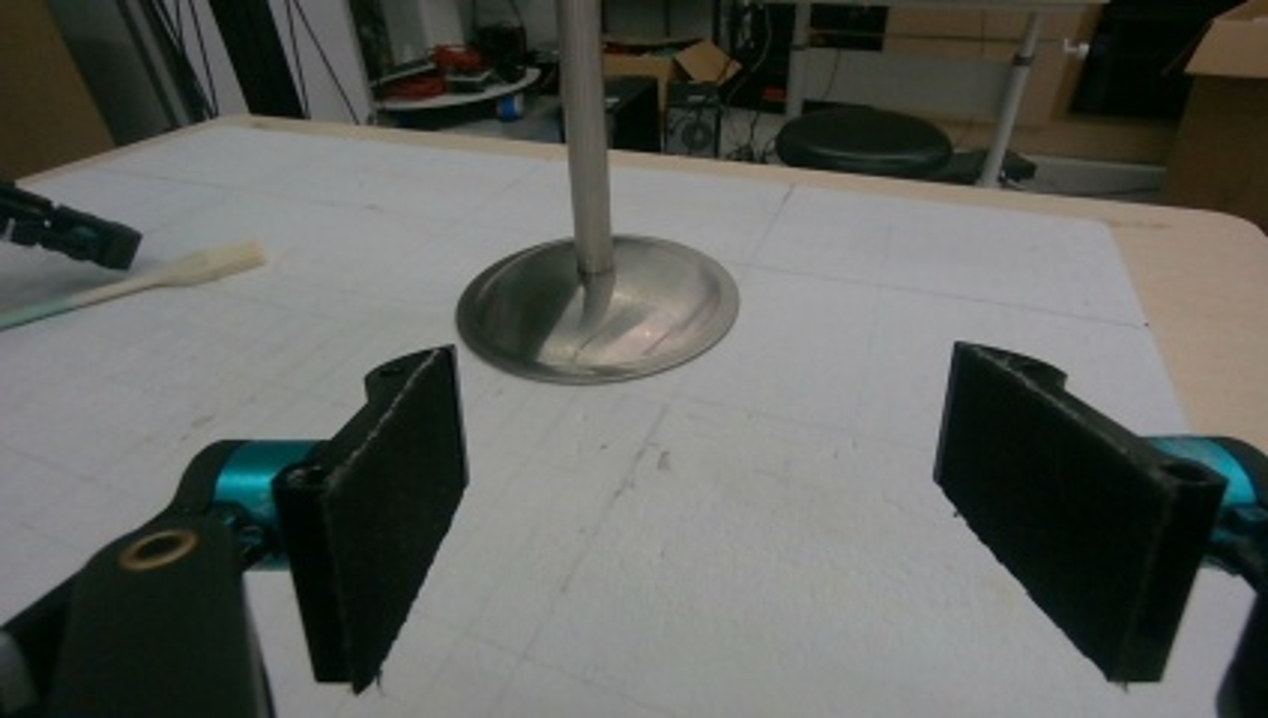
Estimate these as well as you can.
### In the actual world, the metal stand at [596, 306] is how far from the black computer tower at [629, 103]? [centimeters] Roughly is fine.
161 cm.

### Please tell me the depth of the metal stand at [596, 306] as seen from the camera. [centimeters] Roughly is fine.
33 cm.

